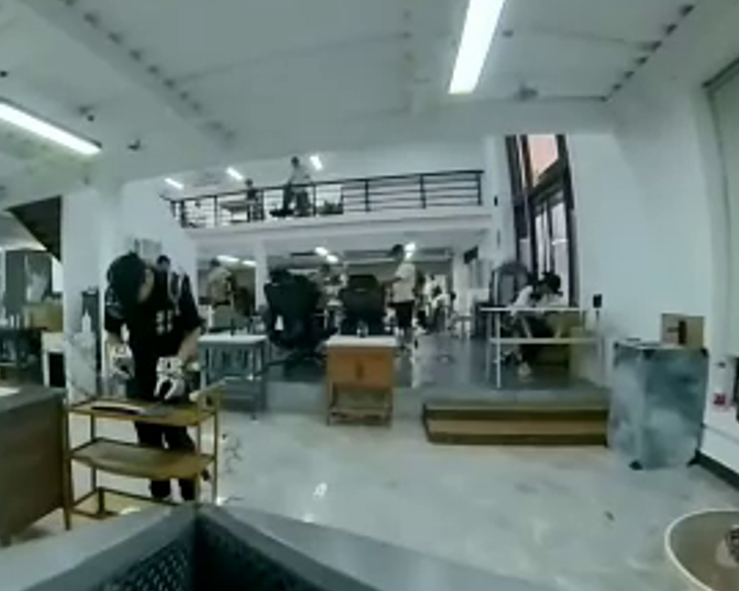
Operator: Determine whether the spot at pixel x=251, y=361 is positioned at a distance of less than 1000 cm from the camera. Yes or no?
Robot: yes
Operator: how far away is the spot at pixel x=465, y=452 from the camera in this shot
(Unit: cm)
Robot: around 314.8 cm
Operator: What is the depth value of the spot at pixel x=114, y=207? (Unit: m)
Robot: around 4.009 m
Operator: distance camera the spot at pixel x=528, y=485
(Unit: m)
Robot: around 2.579 m
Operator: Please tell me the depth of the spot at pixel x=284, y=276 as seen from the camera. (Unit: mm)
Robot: around 4508 mm
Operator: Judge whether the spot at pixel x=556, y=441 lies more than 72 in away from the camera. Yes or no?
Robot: yes
